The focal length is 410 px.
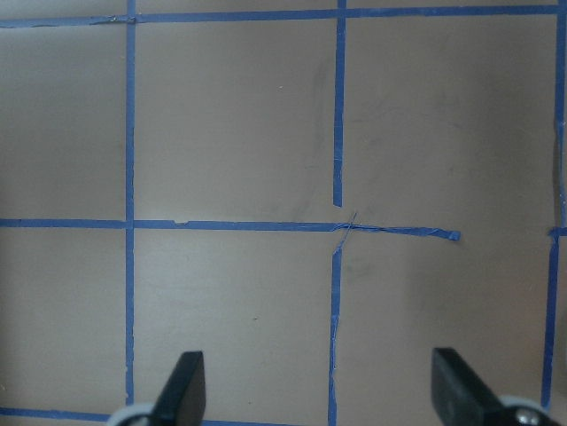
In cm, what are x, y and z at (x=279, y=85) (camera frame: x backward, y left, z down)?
(-46.5, 0.6, -14.5)

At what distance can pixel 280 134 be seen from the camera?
0.467 meters

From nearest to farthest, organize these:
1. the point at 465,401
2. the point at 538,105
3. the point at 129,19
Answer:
1. the point at 465,401
2. the point at 538,105
3. the point at 129,19

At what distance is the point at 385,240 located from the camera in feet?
1.515

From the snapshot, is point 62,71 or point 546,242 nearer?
point 546,242

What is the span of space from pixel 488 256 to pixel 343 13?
1.025ft

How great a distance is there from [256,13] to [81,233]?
0.327 metres

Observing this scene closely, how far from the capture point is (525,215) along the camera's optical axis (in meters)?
0.449

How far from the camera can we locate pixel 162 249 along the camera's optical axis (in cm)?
48.2

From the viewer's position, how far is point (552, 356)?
1.483ft

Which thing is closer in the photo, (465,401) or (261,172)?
(465,401)

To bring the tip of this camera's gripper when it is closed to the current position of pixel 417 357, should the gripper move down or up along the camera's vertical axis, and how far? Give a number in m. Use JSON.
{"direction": "down", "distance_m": 0.103}

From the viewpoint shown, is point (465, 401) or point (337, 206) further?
point (337, 206)

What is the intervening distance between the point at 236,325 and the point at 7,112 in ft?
1.228

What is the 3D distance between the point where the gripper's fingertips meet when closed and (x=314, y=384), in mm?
343

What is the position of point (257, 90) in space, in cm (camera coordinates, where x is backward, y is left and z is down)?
(-46.7, 3.1, -14.0)

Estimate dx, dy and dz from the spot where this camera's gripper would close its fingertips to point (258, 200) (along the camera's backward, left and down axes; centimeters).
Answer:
(-31.1, 4.2, -7.4)

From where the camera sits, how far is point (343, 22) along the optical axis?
456 millimetres

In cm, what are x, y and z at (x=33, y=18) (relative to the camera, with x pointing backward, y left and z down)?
(-48.4, 29.8, -23.2)

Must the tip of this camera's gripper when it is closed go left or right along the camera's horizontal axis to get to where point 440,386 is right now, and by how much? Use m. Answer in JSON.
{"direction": "right", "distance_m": 0.041}

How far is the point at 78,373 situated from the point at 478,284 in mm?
480

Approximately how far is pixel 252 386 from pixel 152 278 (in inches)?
6.79

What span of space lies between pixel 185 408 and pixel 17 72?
20.45 inches

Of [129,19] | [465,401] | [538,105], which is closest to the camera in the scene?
[465,401]

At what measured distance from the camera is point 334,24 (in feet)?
1.501

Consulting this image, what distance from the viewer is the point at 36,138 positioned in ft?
1.605

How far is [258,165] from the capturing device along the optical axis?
0.470 m
